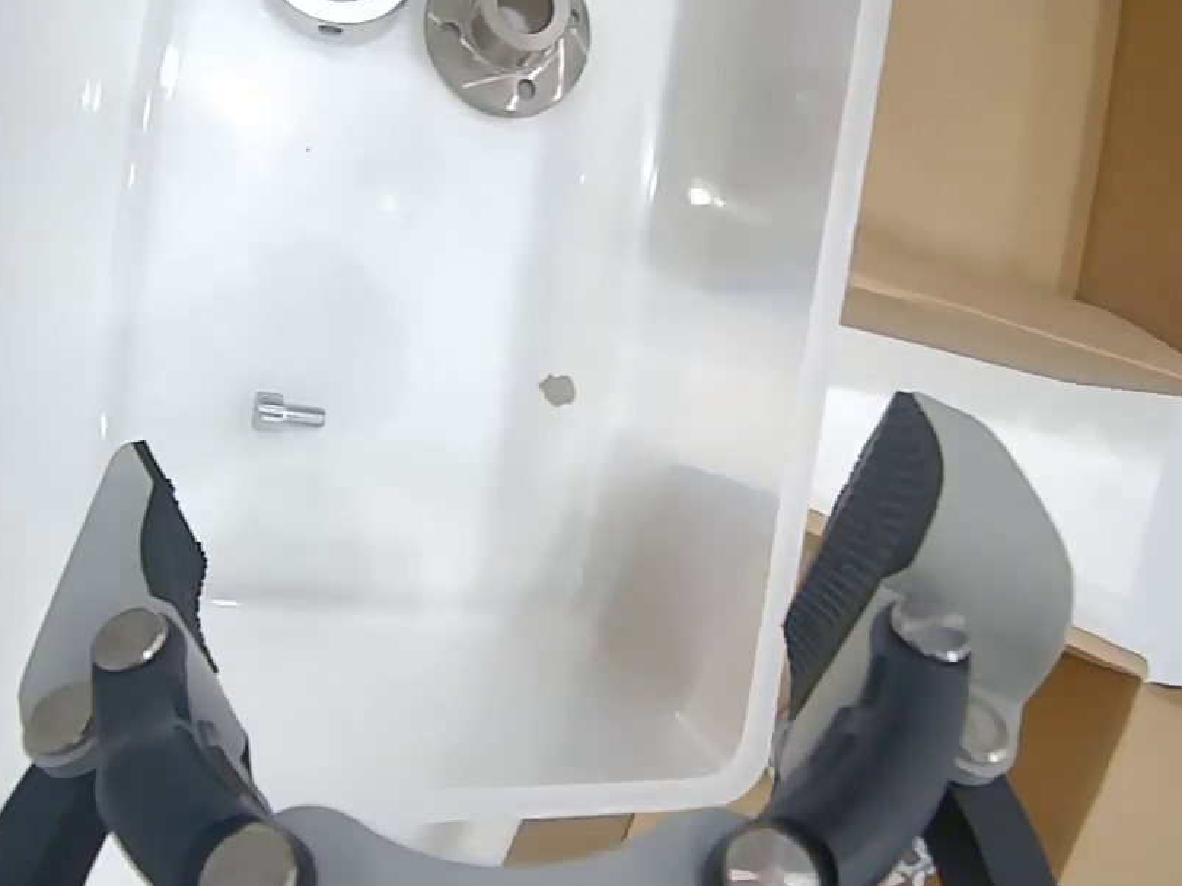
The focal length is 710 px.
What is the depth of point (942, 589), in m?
0.08
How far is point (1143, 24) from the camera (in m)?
0.31
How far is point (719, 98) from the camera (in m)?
0.22
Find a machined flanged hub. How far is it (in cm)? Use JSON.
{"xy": [512, 29], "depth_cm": 22.0}
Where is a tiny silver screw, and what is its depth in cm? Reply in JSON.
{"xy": [286, 416], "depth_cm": 23.0}
